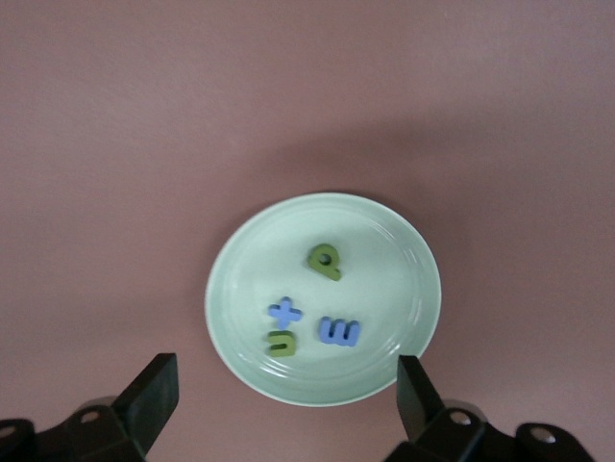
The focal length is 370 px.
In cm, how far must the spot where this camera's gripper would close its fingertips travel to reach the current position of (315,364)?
20.3

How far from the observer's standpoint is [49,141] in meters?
0.286

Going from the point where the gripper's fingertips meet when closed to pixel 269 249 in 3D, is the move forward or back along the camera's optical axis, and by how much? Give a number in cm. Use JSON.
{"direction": "forward", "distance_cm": 15.6}

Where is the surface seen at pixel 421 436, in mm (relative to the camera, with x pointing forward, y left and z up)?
(95, -29, -52)

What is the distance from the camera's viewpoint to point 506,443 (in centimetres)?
10.0

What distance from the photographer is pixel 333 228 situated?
0.319 metres

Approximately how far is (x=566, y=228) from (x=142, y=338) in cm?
40.3

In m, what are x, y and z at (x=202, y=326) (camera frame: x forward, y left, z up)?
(0.342, 0.100, -0.084)

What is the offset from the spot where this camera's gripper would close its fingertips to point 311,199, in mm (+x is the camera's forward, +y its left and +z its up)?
(127, -11, 90)

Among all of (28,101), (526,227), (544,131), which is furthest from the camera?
(526,227)

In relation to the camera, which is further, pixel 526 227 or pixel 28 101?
pixel 526 227

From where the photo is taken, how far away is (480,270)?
0.346m

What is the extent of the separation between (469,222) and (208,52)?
258 millimetres

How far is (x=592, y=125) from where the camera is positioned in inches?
12.40

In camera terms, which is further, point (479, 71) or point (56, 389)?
point (56, 389)

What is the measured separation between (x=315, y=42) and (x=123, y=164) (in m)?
0.178

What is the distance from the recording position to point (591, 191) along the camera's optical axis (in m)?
0.332

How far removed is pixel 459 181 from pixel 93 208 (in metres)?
0.308

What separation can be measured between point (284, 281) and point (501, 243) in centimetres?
20.0

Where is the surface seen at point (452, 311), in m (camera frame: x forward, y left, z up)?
(0.356, -0.136, -0.073)

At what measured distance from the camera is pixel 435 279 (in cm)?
31.3

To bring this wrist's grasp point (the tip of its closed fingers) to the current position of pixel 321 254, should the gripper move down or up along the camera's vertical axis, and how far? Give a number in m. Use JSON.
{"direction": "up", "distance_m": 0.045}

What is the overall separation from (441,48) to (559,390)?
367 millimetres

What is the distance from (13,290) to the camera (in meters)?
0.318

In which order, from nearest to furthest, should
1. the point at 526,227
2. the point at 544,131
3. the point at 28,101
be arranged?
the point at 28,101 → the point at 544,131 → the point at 526,227

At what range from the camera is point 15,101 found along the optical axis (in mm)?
277

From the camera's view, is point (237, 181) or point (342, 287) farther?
point (342, 287)
